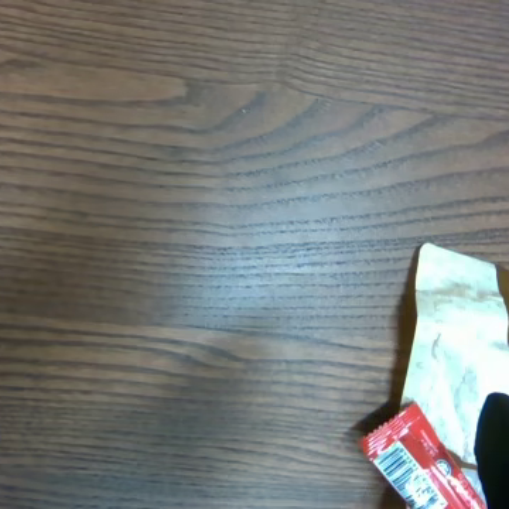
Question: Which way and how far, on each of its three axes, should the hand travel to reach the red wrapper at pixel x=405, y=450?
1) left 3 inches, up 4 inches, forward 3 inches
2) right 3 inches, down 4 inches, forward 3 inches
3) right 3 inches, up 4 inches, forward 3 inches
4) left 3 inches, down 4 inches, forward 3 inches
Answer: 2)

